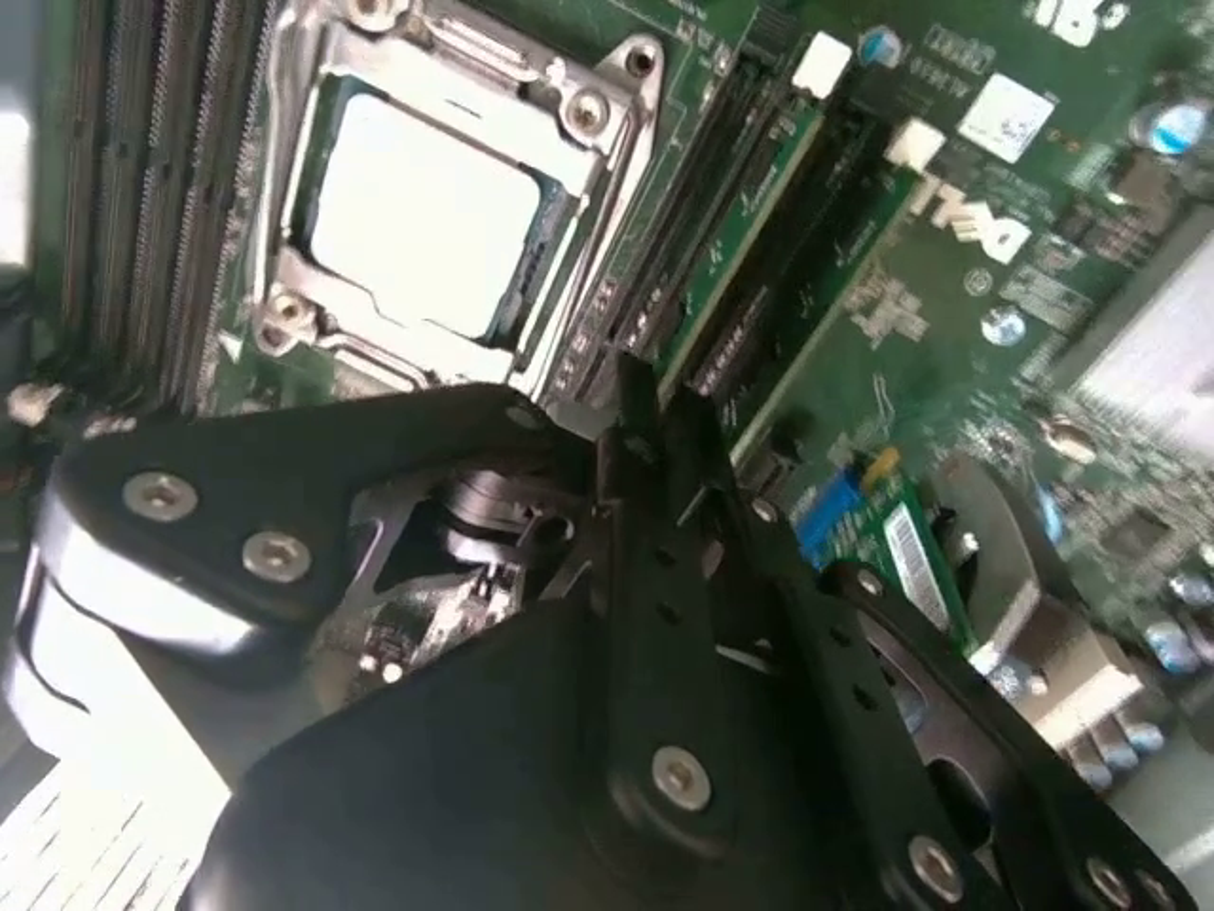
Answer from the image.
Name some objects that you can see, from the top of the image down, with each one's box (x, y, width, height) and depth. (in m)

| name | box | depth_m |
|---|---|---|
| black memory slot | [123, 0, 88, 381] | 0.158 |
| black memory slot | [161, 0, 112, 404] | 0.154 |
| black memory slot | [91, 0, 66, 363] | 0.155 |
| black memory slot | [59, 0, 51, 363] | 0.157 |
| silver computer processor | [252, 0, 410, 389] | 0.155 |
| green circuit board | [36, 0, 1178, 623] | 0.151 |
| black memory slot | [560, 8, 239, 392] | 0.147 |
| silver capacitor | [1129, 93, 83, 65] | 0.131 |
| black memory slot | [689, 112, 201, 288] | 0.153 |
| silver metal heatsink | [1060, 207, 154, 252] | 0.150 |
| silver capacitor | [1043, 416, 55, 49] | 0.169 |
| blue connector | [797, 467, 66, 102] | 0.178 |
| green circuit board | [821, 471, 156, 184] | 0.154 |
| silver capacitor | [1168, 571, 46, 38] | 0.184 |
| silver capacitor | [1178, 615, 36, 49] | 0.183 |
| silver capacitor | [1144, 619, 59, 57] | 0.185 |
| silver capacitor | [1115, 704, 52, 51] | 0.200 |
| silver capacitor | [1089, 717, 51, 55] | 0.205 |
| silver capacitor | [1066, 736, 47, 55] | 0.211 |

